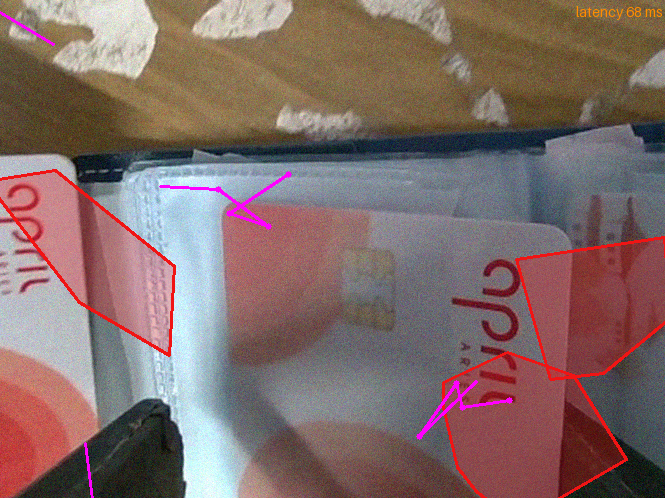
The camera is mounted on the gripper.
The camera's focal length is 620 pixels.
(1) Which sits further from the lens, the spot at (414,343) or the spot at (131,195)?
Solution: The spot at (131,195)
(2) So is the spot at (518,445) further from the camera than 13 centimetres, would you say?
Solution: No
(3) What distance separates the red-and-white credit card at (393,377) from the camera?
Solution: 8.8 centimetres
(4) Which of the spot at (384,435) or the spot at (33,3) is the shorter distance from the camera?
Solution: The spot at (384,435)
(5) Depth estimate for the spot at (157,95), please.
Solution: 11.0 centimetres
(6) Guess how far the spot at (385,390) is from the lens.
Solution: 8.9 centimetres
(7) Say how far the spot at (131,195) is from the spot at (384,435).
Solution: 5.9 centimetres
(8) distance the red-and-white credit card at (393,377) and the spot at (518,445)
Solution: 1.9 centimetres
